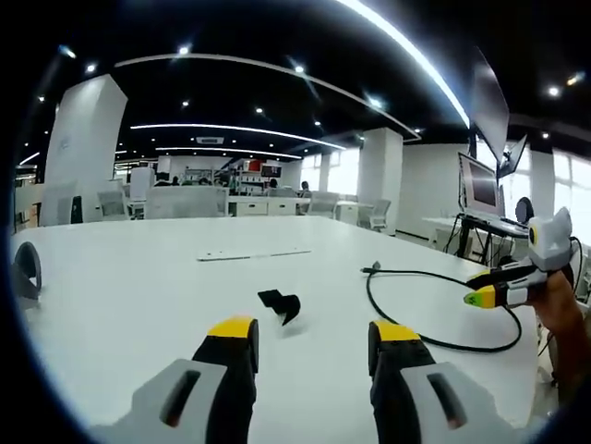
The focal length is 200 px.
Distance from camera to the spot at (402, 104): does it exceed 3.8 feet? yes
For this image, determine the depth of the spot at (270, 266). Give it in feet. Measured from the camera, the spot at (270, 266) is 1.3 feet away.
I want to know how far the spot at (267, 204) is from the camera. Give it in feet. The depth of the spot at (267, 204) is 7.8 feet.
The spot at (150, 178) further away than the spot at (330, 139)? no
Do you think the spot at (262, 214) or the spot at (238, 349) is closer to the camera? Of the spot at (262, 214) and the spot at (238, 349), nearest the camera position is the spot at (238, 349).
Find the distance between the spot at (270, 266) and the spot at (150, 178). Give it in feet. Measured point to point, the spot at (270, 266) and the spot at (150, 178) are 7.3 feet apart.
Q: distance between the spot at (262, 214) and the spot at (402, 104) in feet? The straight-line distance between the spot at (262, 214) and the spot at (402, 104) is 10.3 feet.
